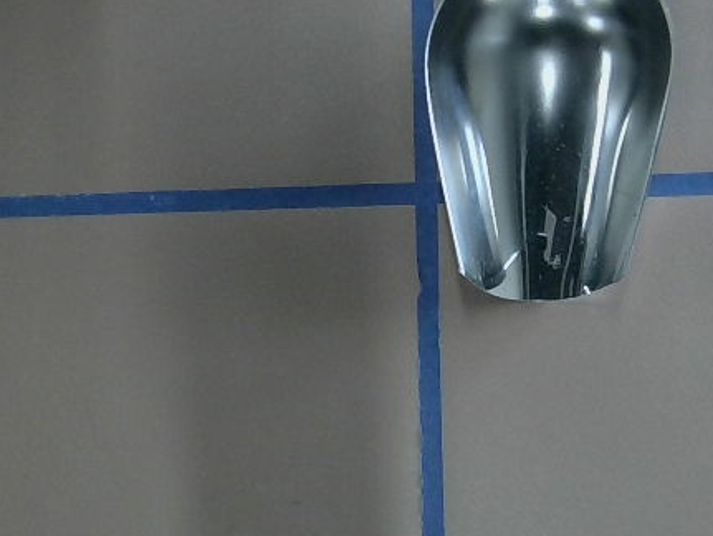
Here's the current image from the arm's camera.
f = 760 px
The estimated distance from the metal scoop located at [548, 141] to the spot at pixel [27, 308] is 25.0 cm.
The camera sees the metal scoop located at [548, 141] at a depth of 30.4 cm.
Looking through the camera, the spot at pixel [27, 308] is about 37.2 cm away.
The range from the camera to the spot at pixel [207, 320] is 35.9 cm.
